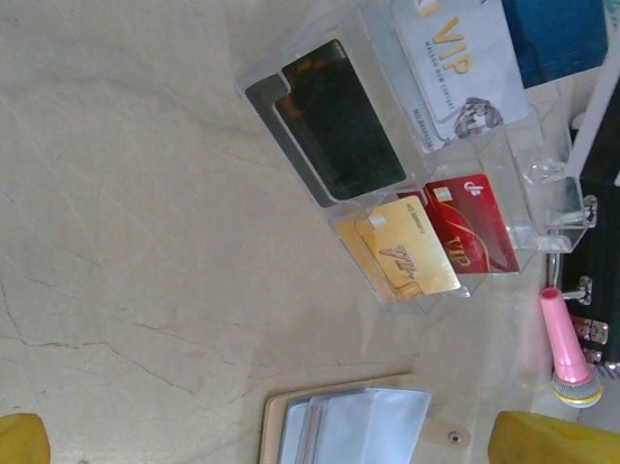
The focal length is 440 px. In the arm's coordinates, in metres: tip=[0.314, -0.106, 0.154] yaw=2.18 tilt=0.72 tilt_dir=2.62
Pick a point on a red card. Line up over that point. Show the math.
Red card: pixel (463, 210)
Spot straight below the gripper: (78, 309)
Error right in the picture ~ 0.207 m
Error up in the picture ~ 0.041 m
Picture right, in the arm's axes = (cos(yaw), sin(yaw)) = (cos(2.18), sin(2.18)) = (-0.572, 0.820)
Picture up, in the arm's axes = (-sin(yaw), cos(yaw)) = (-0.820, -0.572)
Move = error right * picture right + error up * picture up = 0.207 * (-0.572, 0.820) + 0.041 * (-0.820, -0.572) = (-0.152, 0.146) m
New position = tip + move = (0.314, -0.106) + (-0.152, 0.146) = (0.162, 0.040) m
Length of the move = sqrt((-0.152)**2 + 0.146**2) = 0.211 m
Lined up already (within 0.02 m)? 0.211 >= 0.02, so no
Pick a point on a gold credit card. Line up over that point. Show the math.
Gold credit card: pixel (398, 235)
Spot straight below the gripper: (78, 309)
Error right in the picture ~ 0.181 m
Error up in the picture ~ 0.025 m
Picture right, in the arm's axes = (cos(yaw), sin(yaw)) = (cos(2.18), sin(2.18)) = (-0.572, 0.820)
Picture up, in the arm's axes = (-sin(yaw), cos(yaw)) = (-0.820, -0.572)
Move = error right * picture right + error up * picture up = 0.181 * (-0.572, 0.820) + 0.025 * (-0.820, -0.572) = (-0.124, 0.134) m
New position = tip + move = (0.314, -0.106) + (-0.124, 0.134) = (0.190, 0.028) m
Length of the move = sqrt((-0.124)**2 + 0.134**2) = 0.183 m
Lined up already (within 0.02 m)? 0.183 >= 0.02, so no
